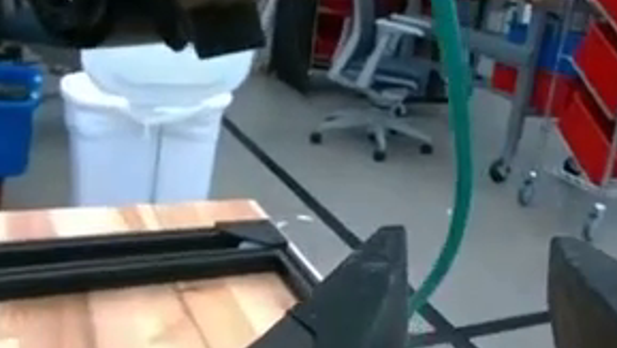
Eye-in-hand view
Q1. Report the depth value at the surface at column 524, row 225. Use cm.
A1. 296.3 cm.

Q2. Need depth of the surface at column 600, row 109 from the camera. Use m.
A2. 2.957 m.

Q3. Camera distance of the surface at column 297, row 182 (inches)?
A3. 124.5 in.

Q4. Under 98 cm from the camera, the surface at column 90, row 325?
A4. Yes.

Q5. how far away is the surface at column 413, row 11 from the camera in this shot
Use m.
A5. 3.933 m.

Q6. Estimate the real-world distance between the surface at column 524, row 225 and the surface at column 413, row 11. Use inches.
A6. 61.4 in.

